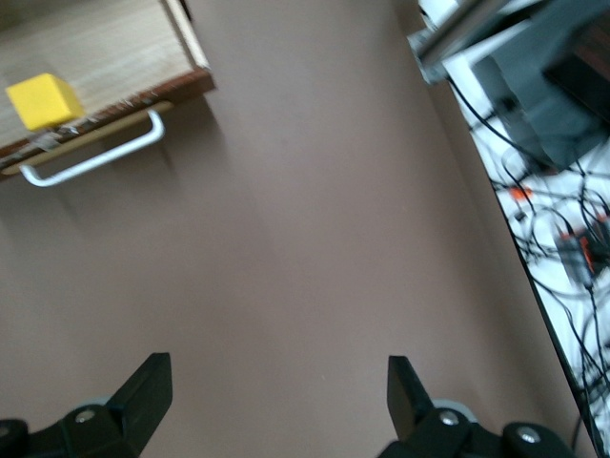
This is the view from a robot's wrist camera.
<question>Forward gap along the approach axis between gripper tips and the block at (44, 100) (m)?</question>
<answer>0.259</answer>
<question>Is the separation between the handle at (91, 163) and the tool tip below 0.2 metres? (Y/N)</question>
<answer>N</answer>
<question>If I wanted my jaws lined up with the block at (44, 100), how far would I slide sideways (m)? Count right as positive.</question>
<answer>-0.274</answer>
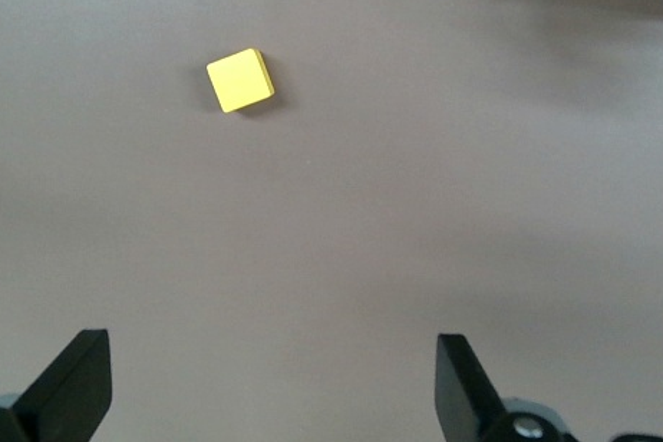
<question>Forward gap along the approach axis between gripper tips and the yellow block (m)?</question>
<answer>0.380</answer>
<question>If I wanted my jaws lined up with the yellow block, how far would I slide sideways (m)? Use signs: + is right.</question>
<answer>-0.058</answer>
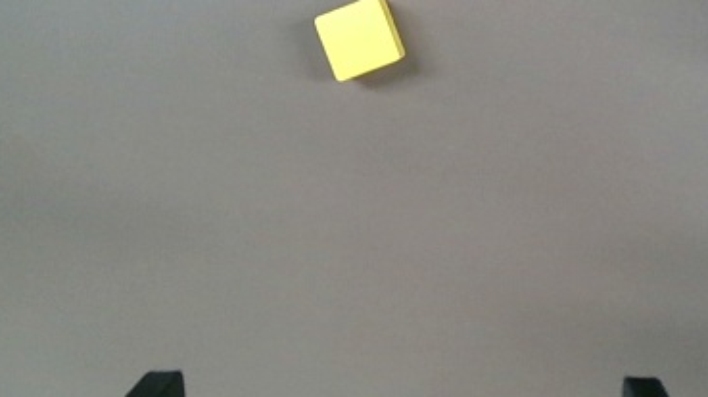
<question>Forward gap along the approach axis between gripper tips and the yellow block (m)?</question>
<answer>0.380</answer>
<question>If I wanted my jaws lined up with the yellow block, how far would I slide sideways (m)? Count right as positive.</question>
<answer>-0.057</answer>
